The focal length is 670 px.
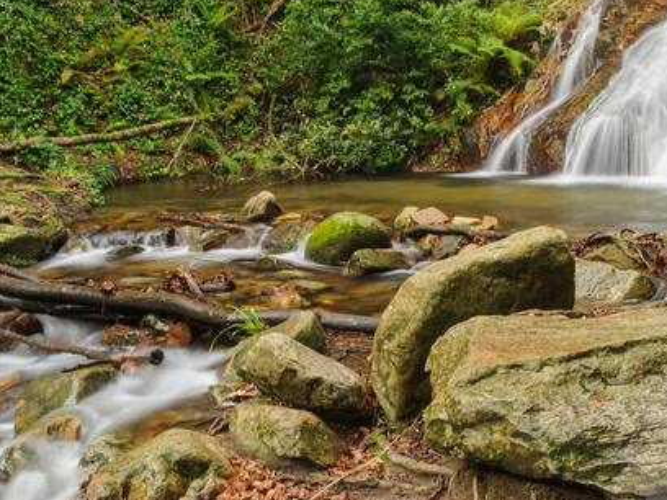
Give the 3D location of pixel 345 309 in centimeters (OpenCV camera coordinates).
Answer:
(15, 69, 770)

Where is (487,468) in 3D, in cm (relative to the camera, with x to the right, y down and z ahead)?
(86, 121, 360)

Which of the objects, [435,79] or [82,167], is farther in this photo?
[435,79]

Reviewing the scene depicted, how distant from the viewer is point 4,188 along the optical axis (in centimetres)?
1255

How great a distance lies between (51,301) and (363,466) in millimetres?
4543

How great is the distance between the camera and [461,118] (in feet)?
59.0

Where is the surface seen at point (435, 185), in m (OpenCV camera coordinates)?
(2.35, -1.47, 15.26)

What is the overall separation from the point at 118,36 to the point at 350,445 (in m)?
17.9

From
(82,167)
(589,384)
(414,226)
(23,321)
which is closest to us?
(589,384)

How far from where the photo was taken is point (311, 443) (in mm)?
4620

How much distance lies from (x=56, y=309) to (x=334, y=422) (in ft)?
13.2

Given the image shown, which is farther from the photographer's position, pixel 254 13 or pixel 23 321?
pixel 254 13

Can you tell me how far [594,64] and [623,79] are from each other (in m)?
1.18

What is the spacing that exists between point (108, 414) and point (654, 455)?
4.47m

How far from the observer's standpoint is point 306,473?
4518mm

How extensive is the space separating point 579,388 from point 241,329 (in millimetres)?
4103

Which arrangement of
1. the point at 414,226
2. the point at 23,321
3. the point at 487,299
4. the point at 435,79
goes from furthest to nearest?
the point at 435,79, the point at 414,226, the point at 23,321, the point at 487,299

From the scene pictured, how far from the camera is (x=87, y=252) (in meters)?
10.8

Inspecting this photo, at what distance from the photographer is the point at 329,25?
18616 millimetres

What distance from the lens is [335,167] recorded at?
1799 cm

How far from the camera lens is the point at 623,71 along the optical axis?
16.0 m

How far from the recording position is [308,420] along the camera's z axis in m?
4.74

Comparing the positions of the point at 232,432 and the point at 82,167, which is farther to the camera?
the point at 82,167
